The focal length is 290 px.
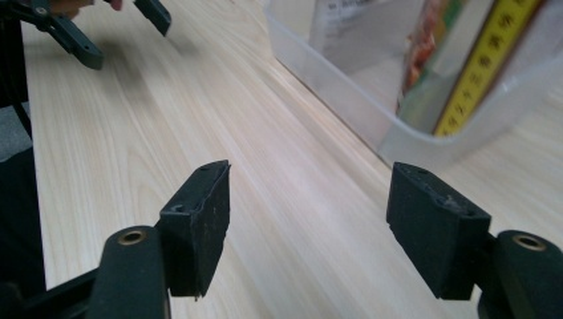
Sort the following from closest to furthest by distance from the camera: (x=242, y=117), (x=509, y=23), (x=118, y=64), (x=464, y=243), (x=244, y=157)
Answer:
(x=464, y=243) < (x=509, y=23) < (x=244, y=157) < (x=242, y=117) < (x=118, y=64)

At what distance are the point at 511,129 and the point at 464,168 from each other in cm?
6.8

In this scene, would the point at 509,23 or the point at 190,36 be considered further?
the point at 190,36

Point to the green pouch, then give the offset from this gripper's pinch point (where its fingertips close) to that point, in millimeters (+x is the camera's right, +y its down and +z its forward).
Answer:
(457,65), offset (101, -65, 66)

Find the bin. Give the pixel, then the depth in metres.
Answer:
(372,125), 0.206 metres

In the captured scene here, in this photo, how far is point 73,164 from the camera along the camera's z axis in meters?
0.232

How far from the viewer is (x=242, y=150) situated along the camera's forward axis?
0.234m

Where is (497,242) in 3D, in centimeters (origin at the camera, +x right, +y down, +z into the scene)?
(4.8, 1.8, 6.4)

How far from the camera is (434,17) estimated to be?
179mm

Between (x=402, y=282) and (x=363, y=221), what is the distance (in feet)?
0.140

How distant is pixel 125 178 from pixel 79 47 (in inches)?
4.36

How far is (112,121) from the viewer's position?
10.31 inches

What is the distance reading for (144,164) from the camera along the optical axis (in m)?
0.229

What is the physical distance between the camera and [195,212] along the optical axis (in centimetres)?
6.7

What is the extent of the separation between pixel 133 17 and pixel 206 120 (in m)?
0.248

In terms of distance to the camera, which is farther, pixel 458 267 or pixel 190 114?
pixel 190 114

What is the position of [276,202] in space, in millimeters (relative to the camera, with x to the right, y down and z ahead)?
(-3, 30, 203)

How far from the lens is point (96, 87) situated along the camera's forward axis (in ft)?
0.974

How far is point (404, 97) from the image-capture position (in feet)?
0.642
